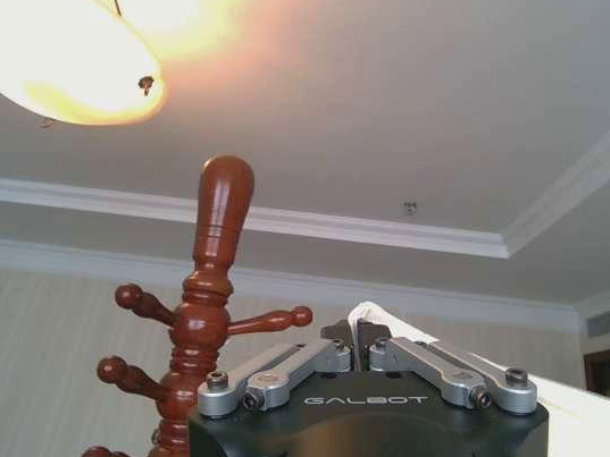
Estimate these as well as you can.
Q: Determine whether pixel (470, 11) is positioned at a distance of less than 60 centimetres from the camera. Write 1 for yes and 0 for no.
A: 0
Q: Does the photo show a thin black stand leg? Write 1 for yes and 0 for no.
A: 0
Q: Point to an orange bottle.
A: No orange bottle in view.
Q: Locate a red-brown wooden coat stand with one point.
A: (207, 328)
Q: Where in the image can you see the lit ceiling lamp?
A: (55, 54)
